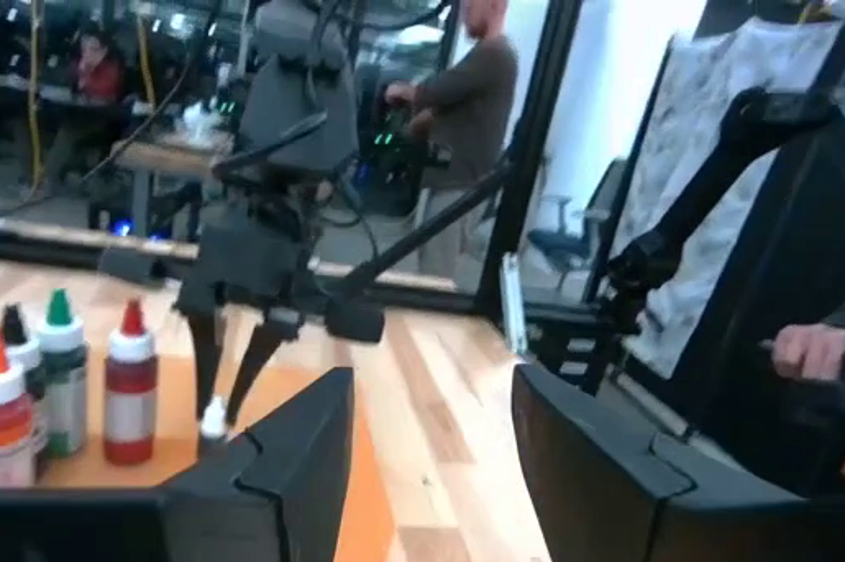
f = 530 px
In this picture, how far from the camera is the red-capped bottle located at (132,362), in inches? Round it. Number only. 14
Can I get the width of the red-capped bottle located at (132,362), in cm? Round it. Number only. 3
